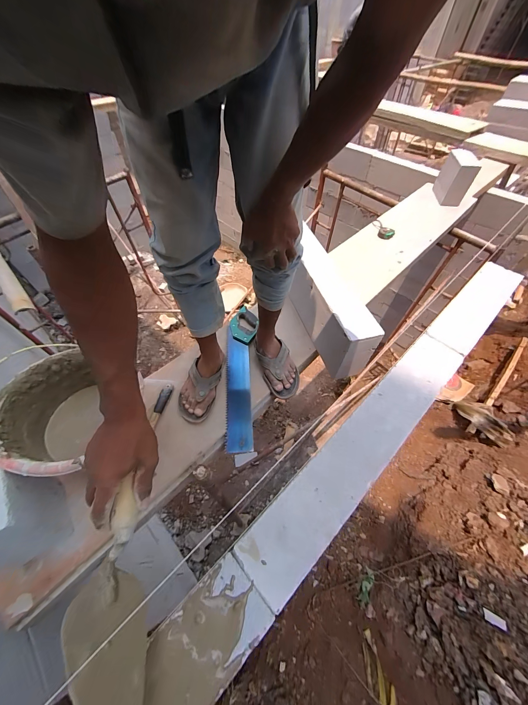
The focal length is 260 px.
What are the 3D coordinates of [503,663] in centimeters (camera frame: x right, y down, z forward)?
(99.4, 128.9, 109.5)

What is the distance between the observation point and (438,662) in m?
1.185

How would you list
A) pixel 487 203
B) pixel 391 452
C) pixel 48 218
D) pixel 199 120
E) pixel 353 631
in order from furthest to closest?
pixel 487 203 > pixel 353 631 > pixel 391 452 > pixel 199 120 > pixel 48 218

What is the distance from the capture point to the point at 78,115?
0.199 meters

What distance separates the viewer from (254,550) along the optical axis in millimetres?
383

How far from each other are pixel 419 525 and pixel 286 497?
173.3 centimetres

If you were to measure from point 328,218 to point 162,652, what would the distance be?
291.2cm

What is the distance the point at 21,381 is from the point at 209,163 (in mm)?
579

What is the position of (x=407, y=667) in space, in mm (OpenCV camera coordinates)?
(664, 1450, 1219)

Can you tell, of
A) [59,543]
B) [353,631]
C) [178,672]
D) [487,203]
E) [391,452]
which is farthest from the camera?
[487,203]

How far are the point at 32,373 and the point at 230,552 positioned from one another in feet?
1.820

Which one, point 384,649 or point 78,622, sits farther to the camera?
point 384,649

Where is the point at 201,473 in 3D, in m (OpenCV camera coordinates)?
(-0.145, 0.279, 0.610)

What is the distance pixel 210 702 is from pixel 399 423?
457 mm

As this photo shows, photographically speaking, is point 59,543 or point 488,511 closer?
point 59,543

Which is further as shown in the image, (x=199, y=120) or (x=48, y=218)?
(x=199, y=120)

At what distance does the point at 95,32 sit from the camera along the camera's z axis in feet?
0.511

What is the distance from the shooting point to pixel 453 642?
119.8 centimetres

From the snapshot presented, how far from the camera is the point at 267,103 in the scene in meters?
0.384

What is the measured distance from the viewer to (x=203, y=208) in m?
0.471

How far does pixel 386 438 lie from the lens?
483 millimetres

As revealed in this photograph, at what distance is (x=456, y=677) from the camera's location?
44.42 inches

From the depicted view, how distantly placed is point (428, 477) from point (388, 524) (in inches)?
17.52
